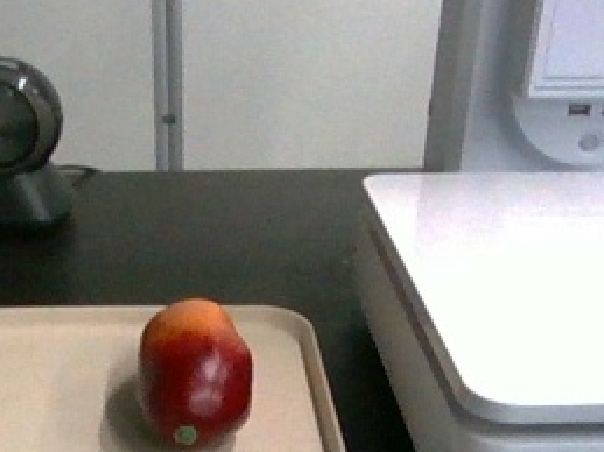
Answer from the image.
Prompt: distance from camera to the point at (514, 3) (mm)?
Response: Approximately 669 millimeters.

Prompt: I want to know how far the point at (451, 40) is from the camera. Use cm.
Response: Close to 72.9 centimeters.

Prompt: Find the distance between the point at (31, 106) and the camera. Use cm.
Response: It's 73.0 centimeters away.

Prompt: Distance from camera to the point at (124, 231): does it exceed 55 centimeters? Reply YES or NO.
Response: YES

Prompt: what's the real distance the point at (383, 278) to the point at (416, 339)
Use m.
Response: I get 0.084 meters.

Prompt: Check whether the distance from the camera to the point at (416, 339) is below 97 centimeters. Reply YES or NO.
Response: YES

